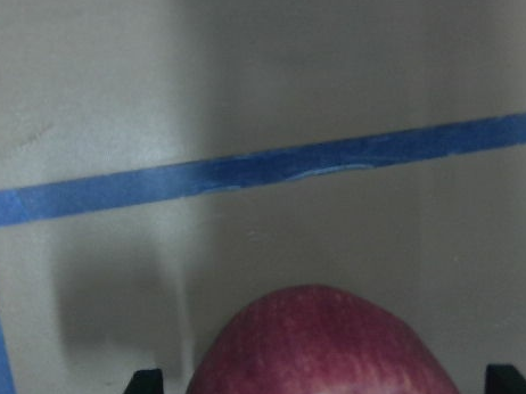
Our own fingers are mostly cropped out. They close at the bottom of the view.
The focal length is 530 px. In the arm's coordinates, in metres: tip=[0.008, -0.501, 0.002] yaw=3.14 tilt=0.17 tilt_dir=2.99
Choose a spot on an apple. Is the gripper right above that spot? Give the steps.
Apple: at (329, 380)
Spot straight below the gripper: (320, 379)
Gap right in the picture ≈ -0.005 m
Gap up in the picture ≈ 0.016 m
Picture right, in the arm's axes = (cos(yaw), sin(yaw)) = (cos(3.14), sin(3.14)) = (-1.000, 0.002)
Picture up, in the arm's axes = (-sin(yaw), cos(yaw)) = (-0.002, -1.000)
Move = gap right × picture right + gap up × picture up = -0.005 × (-1.000, 0.002) + 0.016 × (-0.002, -1.000) = (0.005, -0.016) m
New position = tip + move = (0.008, -0.501) + (0.005, -0.016) = (0.013, -0.517) m
Distance to move = √(0.005² + (-0.016)²) = 0.017 m
Lined up (within 0.02 m)? 0.017 < 0.02, so yes
